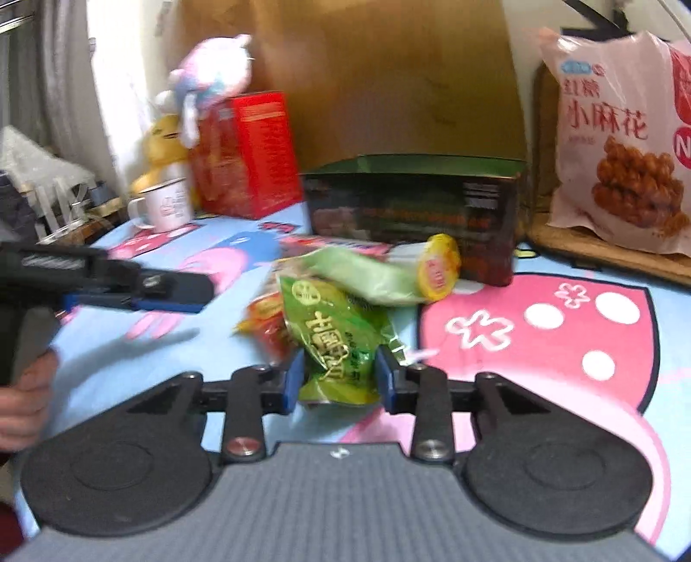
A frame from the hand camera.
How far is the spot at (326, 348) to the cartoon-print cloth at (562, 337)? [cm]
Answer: 15.2 cm
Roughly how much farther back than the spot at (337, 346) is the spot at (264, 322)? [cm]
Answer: 7.4 cm
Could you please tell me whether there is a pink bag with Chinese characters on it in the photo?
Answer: Yes, there is a pink bag with Chinese characters on the right side.
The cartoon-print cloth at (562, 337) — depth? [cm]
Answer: 16.7 cm
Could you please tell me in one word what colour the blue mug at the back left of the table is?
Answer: White
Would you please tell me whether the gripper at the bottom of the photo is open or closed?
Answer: It is open.
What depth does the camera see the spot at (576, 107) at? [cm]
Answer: 23.2 cm
